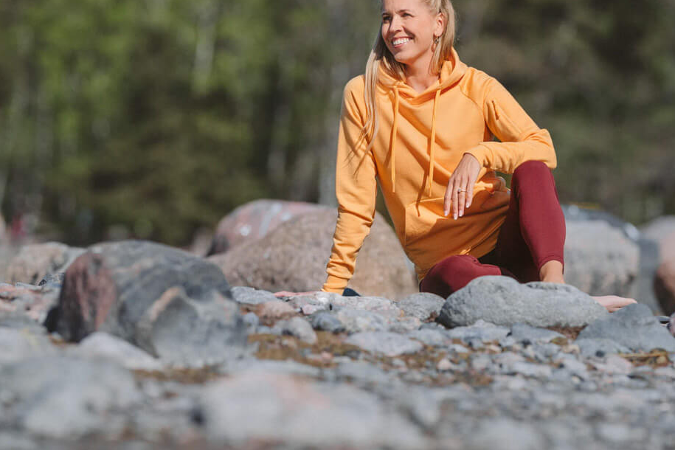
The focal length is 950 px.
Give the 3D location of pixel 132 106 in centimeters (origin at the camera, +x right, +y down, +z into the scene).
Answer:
(-587, -340, 2745)

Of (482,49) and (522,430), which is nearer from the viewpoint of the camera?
(522,430)

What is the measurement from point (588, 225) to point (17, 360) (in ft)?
22.2

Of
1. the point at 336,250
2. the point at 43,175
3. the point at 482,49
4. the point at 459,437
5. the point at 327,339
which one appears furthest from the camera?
the point at 43,175

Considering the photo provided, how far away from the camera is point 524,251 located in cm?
473

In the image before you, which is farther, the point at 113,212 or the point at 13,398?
the point at 113,212

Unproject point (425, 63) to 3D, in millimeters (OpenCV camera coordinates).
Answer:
(440, -812, 4750)

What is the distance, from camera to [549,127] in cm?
2387

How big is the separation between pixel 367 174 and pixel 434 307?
81cm

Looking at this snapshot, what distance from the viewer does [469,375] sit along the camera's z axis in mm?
3309

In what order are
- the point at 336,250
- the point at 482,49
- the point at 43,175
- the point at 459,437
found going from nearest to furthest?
1. the point at 459,437
2. the point at 336,250
3. the point at 482,49
4. the point at 43,175

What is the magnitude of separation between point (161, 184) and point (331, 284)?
2168 cm

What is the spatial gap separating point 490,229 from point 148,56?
23523 millimetres

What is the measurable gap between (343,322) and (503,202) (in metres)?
1.33

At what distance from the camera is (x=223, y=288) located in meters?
3.50

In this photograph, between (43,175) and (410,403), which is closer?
(410,403)

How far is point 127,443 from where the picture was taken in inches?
92.3

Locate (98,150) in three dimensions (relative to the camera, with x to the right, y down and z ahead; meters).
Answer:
(-7.09, -2.23, 28.54)

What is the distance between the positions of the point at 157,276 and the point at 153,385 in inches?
22.2

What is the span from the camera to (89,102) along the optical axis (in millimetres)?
31120

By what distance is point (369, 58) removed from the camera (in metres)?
4.92

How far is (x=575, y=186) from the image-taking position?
78.5 feet

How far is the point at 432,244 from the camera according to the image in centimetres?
480
